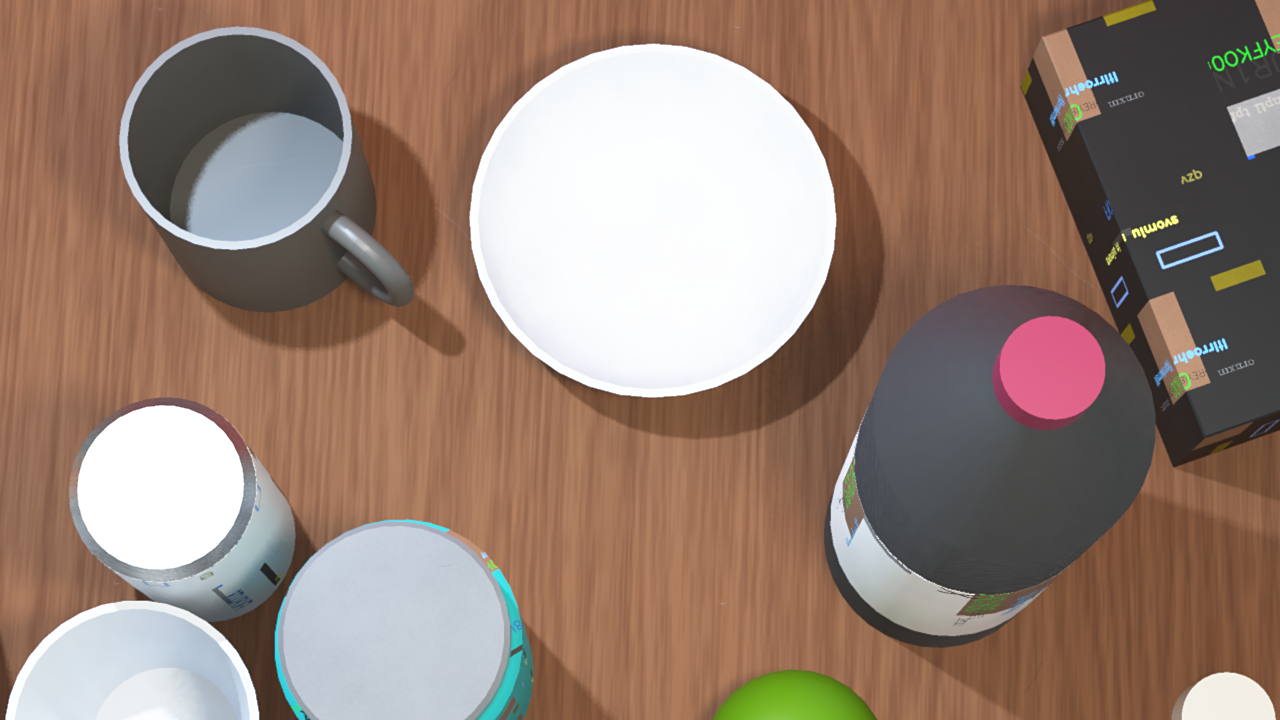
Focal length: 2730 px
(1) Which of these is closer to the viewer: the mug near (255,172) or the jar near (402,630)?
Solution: The jar.
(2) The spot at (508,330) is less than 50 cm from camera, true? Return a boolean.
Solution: False
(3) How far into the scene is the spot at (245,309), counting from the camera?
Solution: Approx. 109.7 cm.
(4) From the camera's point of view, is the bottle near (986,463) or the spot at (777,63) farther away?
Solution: The spot at (777,63).
